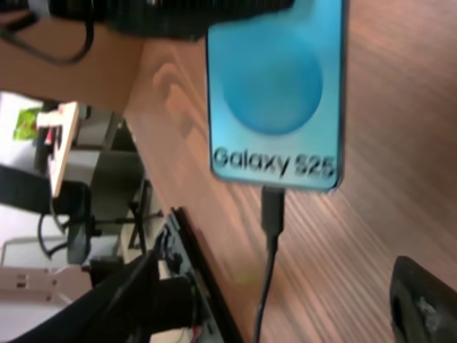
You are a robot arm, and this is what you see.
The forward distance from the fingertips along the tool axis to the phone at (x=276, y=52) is 0.096 metres.
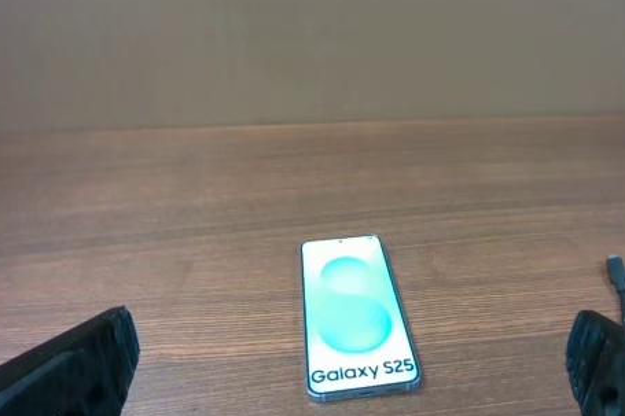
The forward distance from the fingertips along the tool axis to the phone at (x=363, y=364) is 0.127 metres.
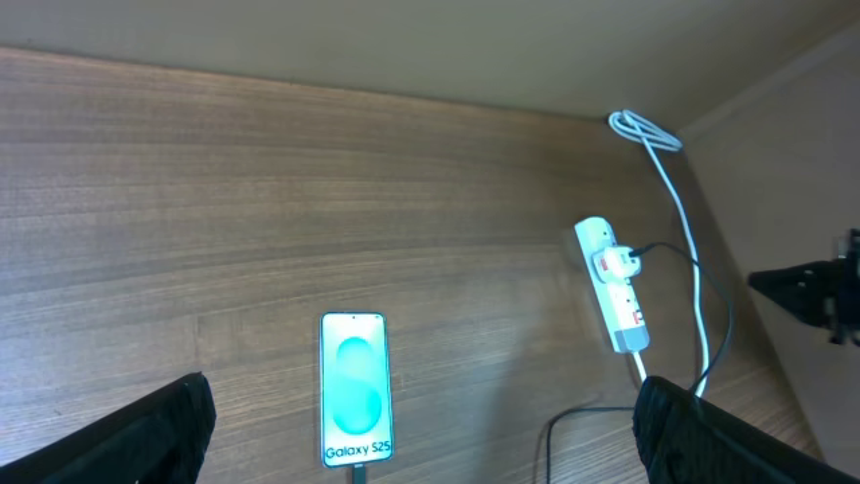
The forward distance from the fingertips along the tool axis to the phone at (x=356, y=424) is 0.231 metres.
